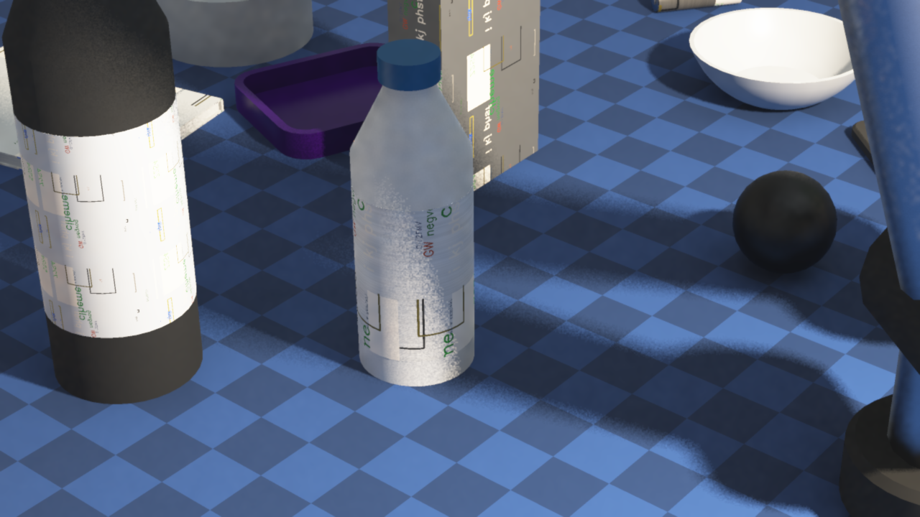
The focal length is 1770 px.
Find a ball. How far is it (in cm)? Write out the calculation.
Pixel: (784, 222)
Edge pixels: (732, 221), (836, 221)
Size in pixels = 836 - 732 = 104 px
True size ≈ 5.6 cm
Distance from the camera = focal length * true size / size in pixels = 1770 * 5.6 / 104 = 95.3 cm
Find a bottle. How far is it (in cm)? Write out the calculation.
Pixel: (413, 225)
Edge pixels: (408, 39), (416, 385)
Size in pixels = sqrt((416 - 408)^2 + (385 - 39)^2) = 346 px
True size ≈ 17.7 cm
Distance from the camera = focal length * true size / size in pixels = 1770 * 17.7 / 346 = 90.5 cm
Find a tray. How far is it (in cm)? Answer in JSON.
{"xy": [311, 100], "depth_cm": 116.4}
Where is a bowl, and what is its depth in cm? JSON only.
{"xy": [774, 56], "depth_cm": 120.4}
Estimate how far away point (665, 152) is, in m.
1.104
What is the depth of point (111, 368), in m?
0.870
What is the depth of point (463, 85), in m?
1.018
